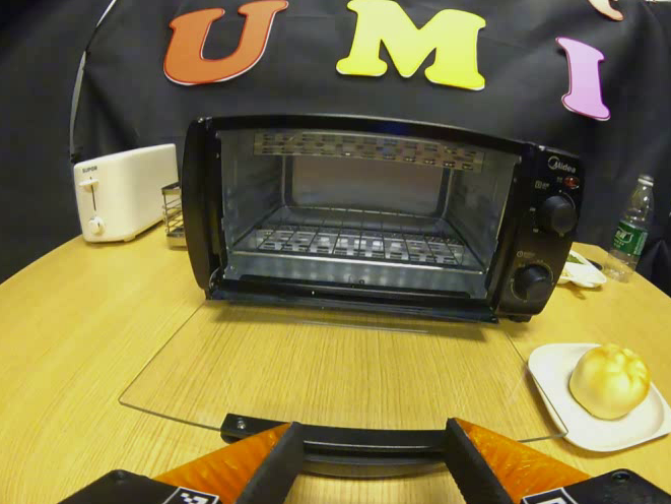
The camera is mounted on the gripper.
Question: Work out how far the spot at <422, 317> is from the camera's viewpoint.
Answer: About 25.3 centimetres

Question: For the log: distance between the spot at <153, 391> and the spot at <227, 142>?
Answer: About 19.9 centimetres

Question: Looking at this photo, is the spot at <227, 142> or the spot at <587, 295> farther from where the picture was taken?
Answer: The spot at <587, 295>

